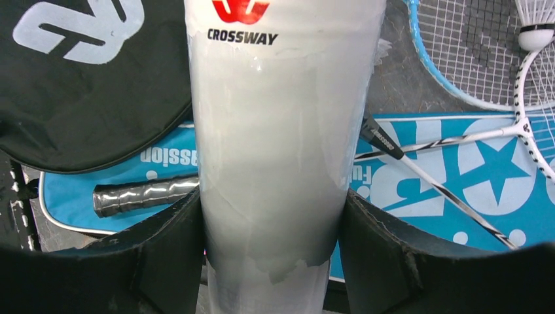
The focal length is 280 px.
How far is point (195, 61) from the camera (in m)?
0.08
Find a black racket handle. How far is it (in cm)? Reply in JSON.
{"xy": [118, 199], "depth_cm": 24.5}
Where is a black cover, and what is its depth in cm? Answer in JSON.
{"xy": [95, 99], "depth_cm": 24.5}
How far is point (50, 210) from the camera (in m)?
0.25
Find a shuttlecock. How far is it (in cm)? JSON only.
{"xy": [540, 13], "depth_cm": 27.7}
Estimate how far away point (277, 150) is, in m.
0.08
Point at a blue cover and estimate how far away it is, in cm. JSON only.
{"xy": [486, 170], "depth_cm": 28.9}
